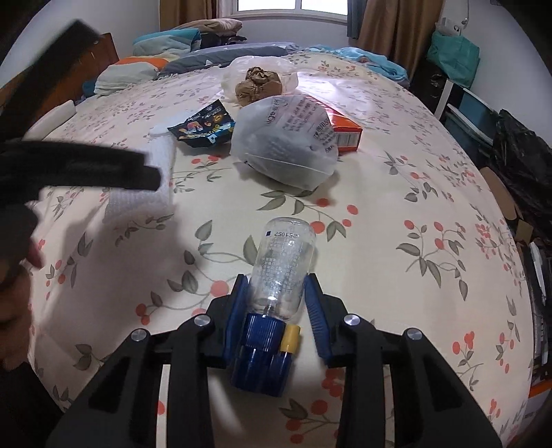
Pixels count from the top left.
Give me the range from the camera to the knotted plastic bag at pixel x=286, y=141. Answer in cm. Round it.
16 cm.

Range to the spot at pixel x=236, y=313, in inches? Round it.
3 in.

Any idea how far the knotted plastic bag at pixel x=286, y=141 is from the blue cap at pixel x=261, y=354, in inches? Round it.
6 in.

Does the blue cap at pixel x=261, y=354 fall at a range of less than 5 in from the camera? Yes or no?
Yes.

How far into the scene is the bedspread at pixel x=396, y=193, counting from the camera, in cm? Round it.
18 cm.

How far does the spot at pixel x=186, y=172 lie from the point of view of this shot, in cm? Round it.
20 cm.

